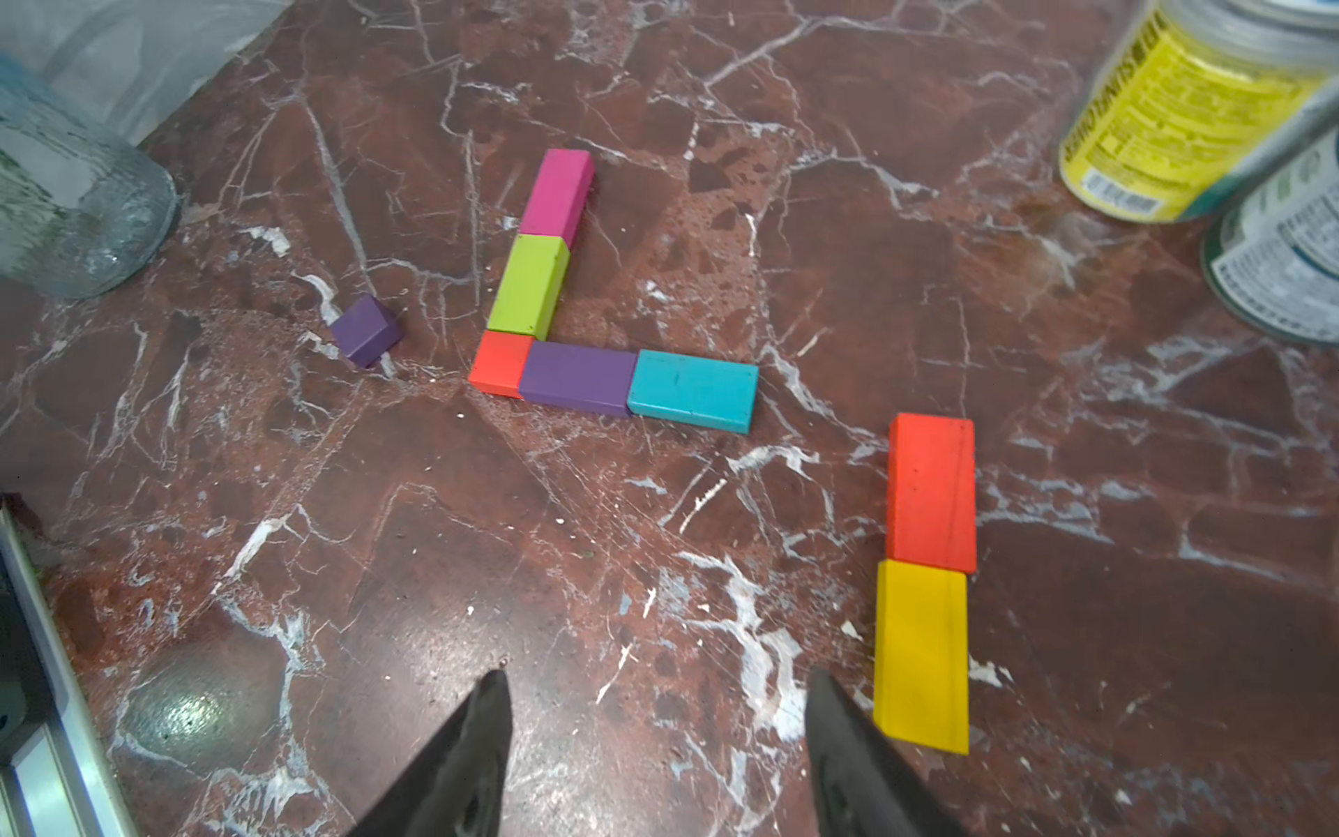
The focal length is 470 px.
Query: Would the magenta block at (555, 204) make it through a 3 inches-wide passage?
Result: yes
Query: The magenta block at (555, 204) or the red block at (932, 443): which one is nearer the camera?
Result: the red block
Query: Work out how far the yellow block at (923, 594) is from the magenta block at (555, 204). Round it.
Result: approximately 10 inches
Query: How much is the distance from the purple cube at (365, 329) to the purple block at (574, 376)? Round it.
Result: approximately 5 inches
